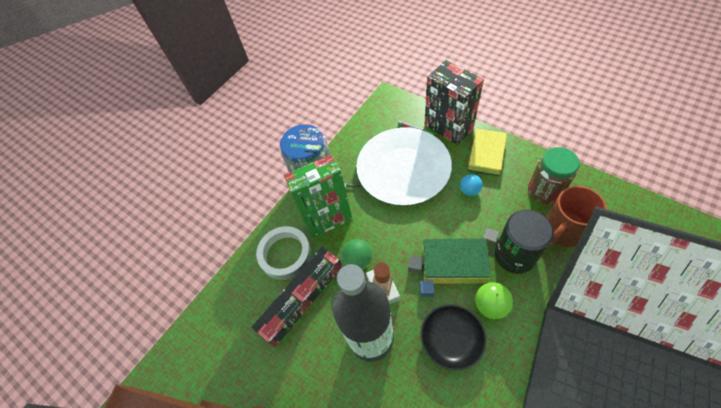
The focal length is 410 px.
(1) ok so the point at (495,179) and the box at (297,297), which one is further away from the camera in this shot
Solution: the point at (495,179)
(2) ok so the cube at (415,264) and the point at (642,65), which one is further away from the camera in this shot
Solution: The point at (642,65).
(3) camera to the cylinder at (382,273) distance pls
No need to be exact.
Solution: Roughly 676 millimetres.
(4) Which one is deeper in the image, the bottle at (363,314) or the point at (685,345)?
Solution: the point at (685,345)
